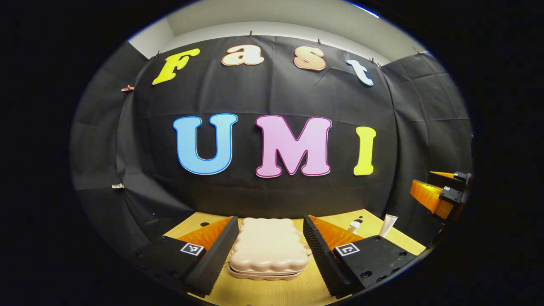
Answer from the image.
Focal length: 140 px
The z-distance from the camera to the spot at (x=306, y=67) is 24.2 inches.
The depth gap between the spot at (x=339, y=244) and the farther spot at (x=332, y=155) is 22.2 inches.
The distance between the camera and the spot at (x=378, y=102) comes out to 26.5 inches.
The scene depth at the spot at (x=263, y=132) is 23.3 inches.
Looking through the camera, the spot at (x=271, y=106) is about 23.5 inches away.
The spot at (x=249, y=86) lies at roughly 22.9 inches from the camera.
